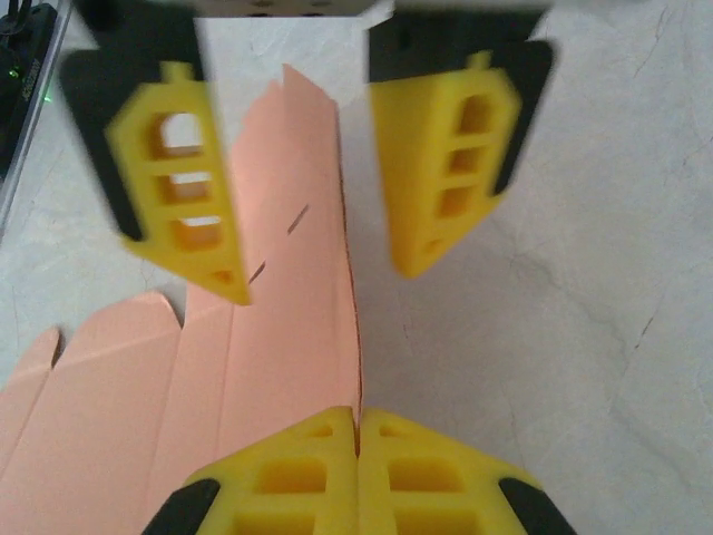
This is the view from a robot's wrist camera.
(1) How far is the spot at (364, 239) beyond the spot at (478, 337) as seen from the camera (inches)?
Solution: 1.5 in.
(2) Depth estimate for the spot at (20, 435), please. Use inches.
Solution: 10.6 in.
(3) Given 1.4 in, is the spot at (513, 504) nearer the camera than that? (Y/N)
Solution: N.
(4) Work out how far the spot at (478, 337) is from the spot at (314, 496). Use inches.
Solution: 7.1 in.
